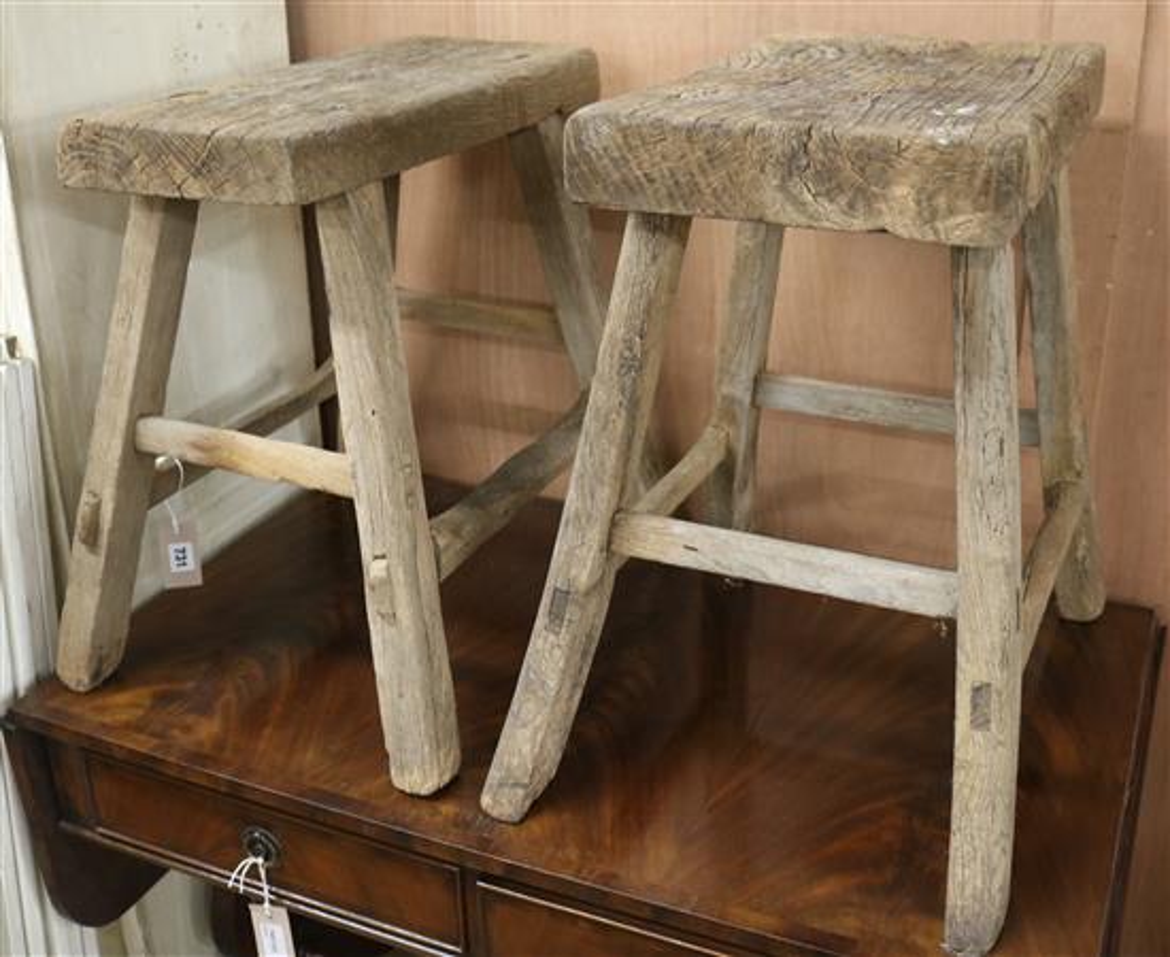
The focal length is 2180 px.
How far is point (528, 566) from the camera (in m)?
1.871
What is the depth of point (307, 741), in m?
1.622
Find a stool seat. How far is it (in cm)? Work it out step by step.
Pixel: (326, 122)
Endpoints: (58, 169), (594, 71)
Apparent size = sqrt((594 - 58)**2 + (169 - 71)**2) = 545 px
True size ~ 37.2 cm
Depth = focal length * true size / apparent size = 2180 * 37.2 / 545 = 148.8 cm
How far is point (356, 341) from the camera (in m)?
1.479
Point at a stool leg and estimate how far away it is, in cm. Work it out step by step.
Pixel: (390, 494)
Endpoints: (352, 192), (428, 792)
Apparent size = sqrt((428 - 352)**2 + (792 - 192)**2) = 605 px
True size ~ 42.0 cm
Depth = focal length * true size / apparent size = 2180 * 42.0 / 605 = 151.3 cm
